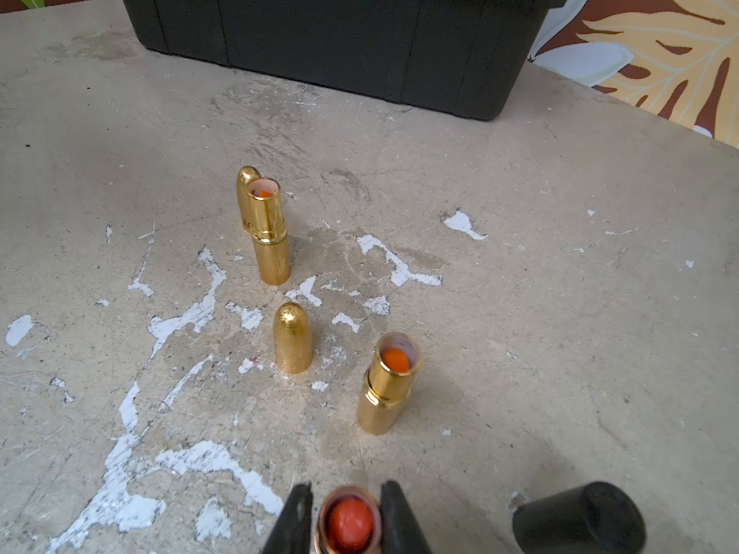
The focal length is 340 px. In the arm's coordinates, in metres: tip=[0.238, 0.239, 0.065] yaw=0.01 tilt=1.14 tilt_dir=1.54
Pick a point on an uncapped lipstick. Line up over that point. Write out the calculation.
Uncapped lipstick: pixel (348, 525)
Going straight down, the gripper lands at: (344, 501)
Offset right in the picture ≈ 0.001 m
Offset up in the picture ≈ -0.006 m
Picture right, in the arm's axes = (cos(yaw), sin(yaw)) = (cos(0.01), sin(0.01)) = (1.000, 0.010)
Picture up, in the arm's axes = (-sin(yaw), cos(yaw)) = (-0.010, 1.000)
Move = offset right × picture right + offset up × picture up = 0.001 × (1.000, 0.010) + (-0.006) × (-0.010, 1.000) = (0.001, -0.006) m
Target = tip + move = (0.238, 0.239) + (0.001, -0.006) = (0.239, 0.233) m
Distance to move = √(0.001² + (-0.006)²) = 0.006 m
Already lined up (within 0.02 m)? 0.006 < 0.02, so yes
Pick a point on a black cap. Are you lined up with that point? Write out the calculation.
Black cap: pixel (578, 523)
Going straight down, the gripper lands at: (344, 501)
Offset right in the picture ≈ 0.079 m
Offset up in the picture ≈ -0.002 m
Picture right, in the arm's axes = (cos(yaw), sin(yaw)) = (cos(0.01), sin(0.01)) = (1.000, 0.010)
Picture up, in the arm's axes = (-sin(yaw), cos(yaw)) = (-0.010, 1.000)
Move = offset right × picture right + offset up × picture up = 0.079 × (1.000, 0.010) + (-0.002) × (-0.010, 1.000) = (0.079, -0.001) m
Target = tip + move = (0.238, 0.239) + (0.079, -0.001) = (0.317, 0.238) m
Distance to move = √(0.079² + (-0.001)²) = 0.079 m
Lined up (within 0.02 m)? 0.079 ≥ 0.02, so no
